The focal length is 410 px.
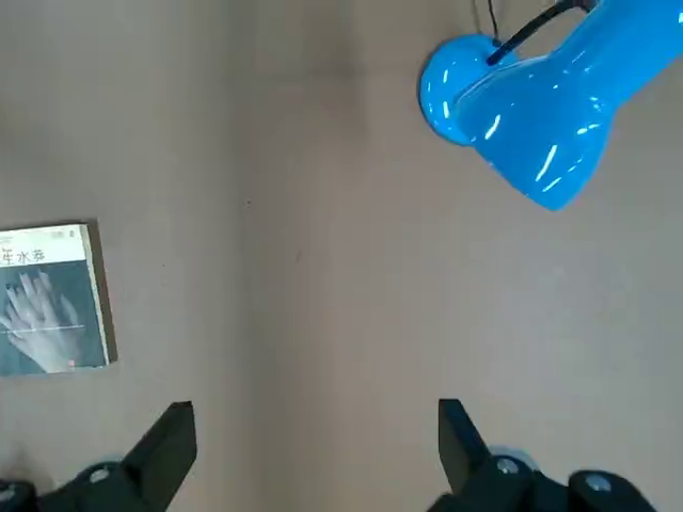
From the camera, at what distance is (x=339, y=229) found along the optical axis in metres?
0.575

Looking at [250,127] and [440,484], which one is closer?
[250,127]

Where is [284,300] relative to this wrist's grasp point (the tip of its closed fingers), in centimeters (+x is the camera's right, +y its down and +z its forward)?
(-7.5, 0.6, 43.4)

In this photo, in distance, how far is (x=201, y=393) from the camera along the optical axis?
0.610 m

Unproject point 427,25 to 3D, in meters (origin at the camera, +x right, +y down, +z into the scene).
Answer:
(0.111, -0.305, 0.538)

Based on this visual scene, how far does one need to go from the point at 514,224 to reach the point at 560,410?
11.23 inches

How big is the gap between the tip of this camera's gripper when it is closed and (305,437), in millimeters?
510

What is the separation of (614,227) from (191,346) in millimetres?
621

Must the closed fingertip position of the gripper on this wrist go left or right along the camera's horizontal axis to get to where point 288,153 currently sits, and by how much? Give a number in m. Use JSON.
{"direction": "left", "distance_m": 0.065}

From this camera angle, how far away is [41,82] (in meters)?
0.555

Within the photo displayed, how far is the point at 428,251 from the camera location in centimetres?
57.7

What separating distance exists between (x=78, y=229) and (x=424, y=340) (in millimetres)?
510

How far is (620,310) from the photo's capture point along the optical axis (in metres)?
0.583

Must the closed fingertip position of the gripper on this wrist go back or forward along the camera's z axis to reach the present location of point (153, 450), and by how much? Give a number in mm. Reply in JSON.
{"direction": "back", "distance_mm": 45}

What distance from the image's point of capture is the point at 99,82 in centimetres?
55.4

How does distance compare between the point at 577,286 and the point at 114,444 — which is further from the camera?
the point at 114,444

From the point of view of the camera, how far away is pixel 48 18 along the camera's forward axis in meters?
0.544

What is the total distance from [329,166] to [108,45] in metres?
0.336

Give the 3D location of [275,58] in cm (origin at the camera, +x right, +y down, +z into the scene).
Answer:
(-8.9, -26.6, 54.6)

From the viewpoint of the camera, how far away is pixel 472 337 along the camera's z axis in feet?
1.943

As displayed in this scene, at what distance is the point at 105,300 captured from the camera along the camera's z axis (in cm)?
59.2

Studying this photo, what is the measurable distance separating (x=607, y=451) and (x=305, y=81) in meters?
0.690

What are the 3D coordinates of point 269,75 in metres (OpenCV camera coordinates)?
(-0.098, -0.244, 0.549)

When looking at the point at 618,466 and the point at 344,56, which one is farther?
the point at 618,466

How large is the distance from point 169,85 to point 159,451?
21.84 inches
